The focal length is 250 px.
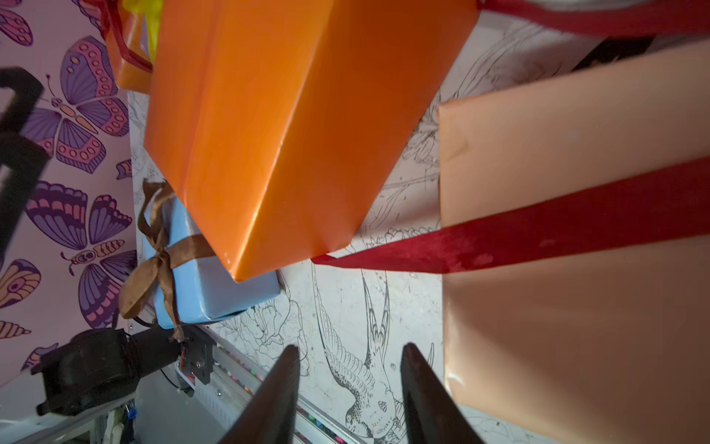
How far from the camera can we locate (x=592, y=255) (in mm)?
83

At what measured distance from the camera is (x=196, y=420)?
1.414 feet

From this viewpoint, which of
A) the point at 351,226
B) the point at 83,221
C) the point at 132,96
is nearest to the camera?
the point at 351,226

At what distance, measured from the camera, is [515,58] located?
142 millimetres

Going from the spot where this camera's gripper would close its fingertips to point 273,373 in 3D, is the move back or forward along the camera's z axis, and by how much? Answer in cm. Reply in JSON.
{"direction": "back", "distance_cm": 1.7}

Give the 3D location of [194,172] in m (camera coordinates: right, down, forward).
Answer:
(-0.088, -0.024, 0.143)

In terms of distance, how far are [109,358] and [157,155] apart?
331 mm

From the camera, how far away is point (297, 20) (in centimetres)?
9.0

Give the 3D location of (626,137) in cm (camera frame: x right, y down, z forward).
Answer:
(8.6, -2.3, 7.7)

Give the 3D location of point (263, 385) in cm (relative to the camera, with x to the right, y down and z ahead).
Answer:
(-2.5, 4.6, 7.3)

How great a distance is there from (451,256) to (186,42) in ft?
0.570

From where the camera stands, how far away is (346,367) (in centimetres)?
23.0

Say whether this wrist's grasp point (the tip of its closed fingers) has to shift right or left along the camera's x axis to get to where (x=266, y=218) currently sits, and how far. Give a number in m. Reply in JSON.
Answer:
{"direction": "left", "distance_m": 0.040}

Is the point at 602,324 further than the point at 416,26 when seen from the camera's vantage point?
No

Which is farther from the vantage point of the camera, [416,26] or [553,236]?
[416,26]

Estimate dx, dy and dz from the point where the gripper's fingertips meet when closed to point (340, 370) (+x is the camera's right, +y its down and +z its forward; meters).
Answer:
(-0.008, 0.084, 0.140)

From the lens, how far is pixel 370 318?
0.695 ft

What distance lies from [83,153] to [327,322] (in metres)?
0.664

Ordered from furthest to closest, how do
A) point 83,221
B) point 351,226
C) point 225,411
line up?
point 83,221 → point 225,411 → point 351,226

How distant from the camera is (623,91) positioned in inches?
3.01

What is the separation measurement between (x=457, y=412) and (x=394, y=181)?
0.145 meters

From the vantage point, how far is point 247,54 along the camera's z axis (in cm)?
10.7

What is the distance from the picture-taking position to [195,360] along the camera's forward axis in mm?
395

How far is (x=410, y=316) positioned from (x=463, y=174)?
12.2 centimetres

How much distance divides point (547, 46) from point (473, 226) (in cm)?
10.8

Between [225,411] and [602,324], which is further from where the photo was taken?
[225,411]

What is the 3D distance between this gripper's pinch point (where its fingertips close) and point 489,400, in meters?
0.063
